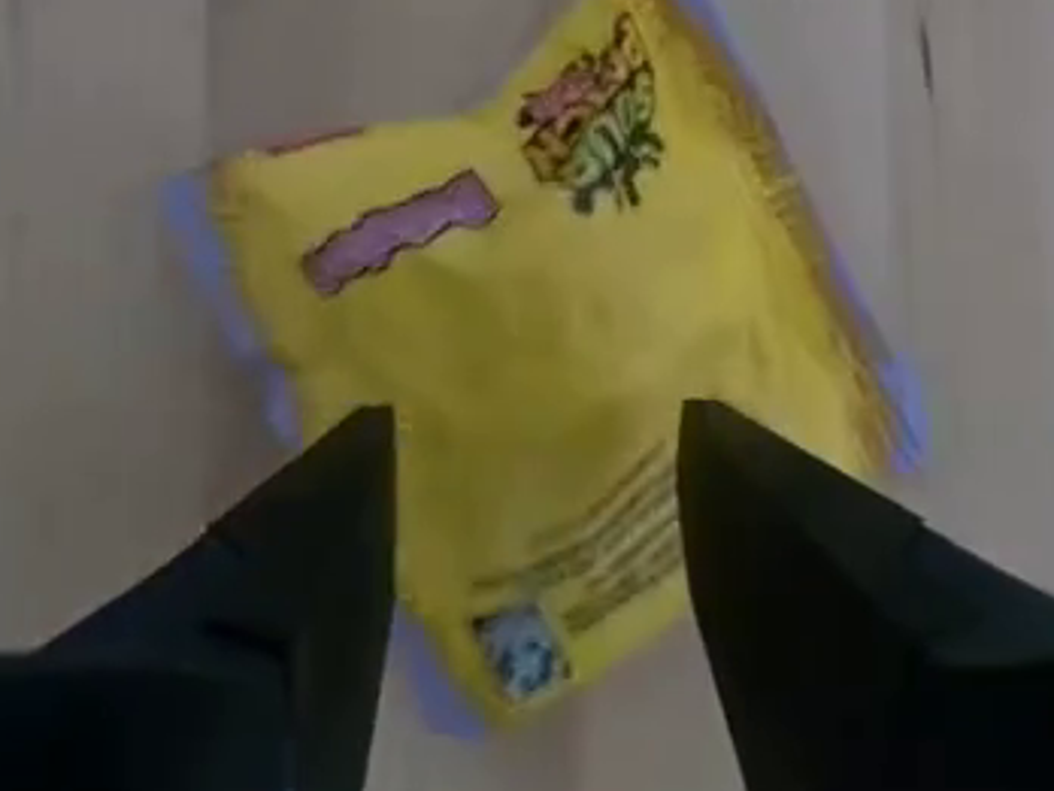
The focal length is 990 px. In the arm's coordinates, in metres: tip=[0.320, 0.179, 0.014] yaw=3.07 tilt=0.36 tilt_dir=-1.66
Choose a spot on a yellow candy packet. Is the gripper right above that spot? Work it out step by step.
Yellow candy packet: pixel (549, 343)
Spot straight below the gripper: (513, 434)
Gap right in the image ≈ 0.004 m
Gap up in the image ≈ 0.011 m
Image right, in the arm's axes = (cos(yaw), sin(yaw)) = (cos(3.07), sin(3.07)) = (-0.997, 0.072)
Image up, in the arm's axes = (-sin(yaw), cos(yaw)) = (-0.072, -0.997)
Move = gap right × image right + gap up × image up = 0.004 × (-0.997, 0.072) + 0.011 × (-0.072, -0.997) = (-0.005, -0.011) m
Goal = tip + move = (0.320, 0.179) + (-0.005, -0.011) = (0.315, 0.168) m
Length of the move = √((-0.005)² + (-0.011)²) = 0.012 m
Lined up (within 0.02 m)? 0.012 < 0.02, so yes
